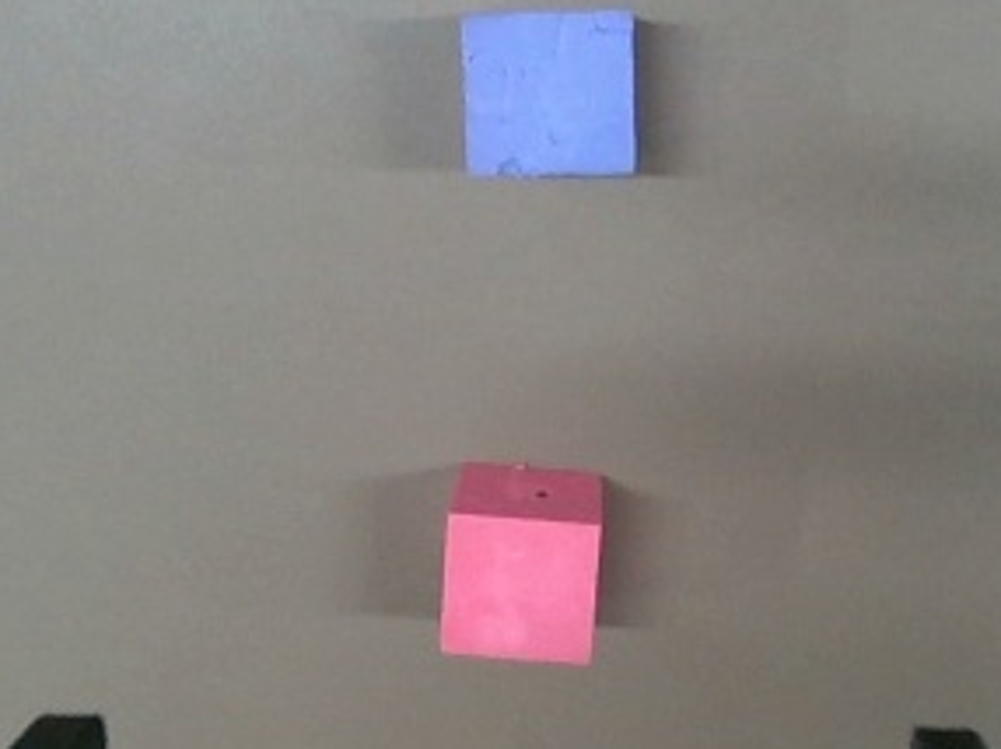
- i need the depth for the pinkish-red cube near (526, 523)
Roughly is fine. Reply in plain English.
- 526 mm.
- What distance is the blue-purple cube near (551, 82) from the camera at? Roughly is fine. Reply in plain English.
- The blue-purple cube near (551, 82) sits about 490 mm away.
- Jaw opening for the blue-purple cube near (551, 82)? Roughly is fine. Reply in plain English.
- My estimate is 59 mm.
